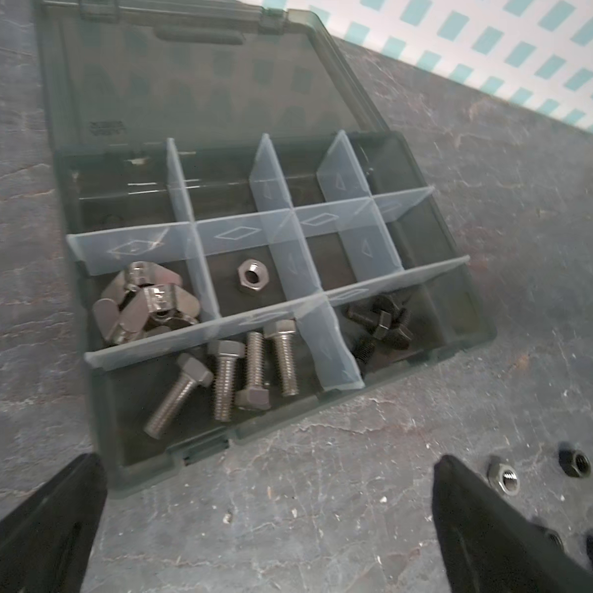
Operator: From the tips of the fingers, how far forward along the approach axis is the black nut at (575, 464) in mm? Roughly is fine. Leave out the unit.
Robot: 138
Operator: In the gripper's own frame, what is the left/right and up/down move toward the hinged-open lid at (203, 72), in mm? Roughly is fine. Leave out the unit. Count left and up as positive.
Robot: [56, 118]
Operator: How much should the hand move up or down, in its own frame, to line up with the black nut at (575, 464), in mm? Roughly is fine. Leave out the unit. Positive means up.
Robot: -185
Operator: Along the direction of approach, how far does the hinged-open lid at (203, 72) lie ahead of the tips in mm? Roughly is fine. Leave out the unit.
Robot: 329
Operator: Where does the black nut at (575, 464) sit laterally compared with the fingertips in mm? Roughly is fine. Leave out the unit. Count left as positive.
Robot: -289
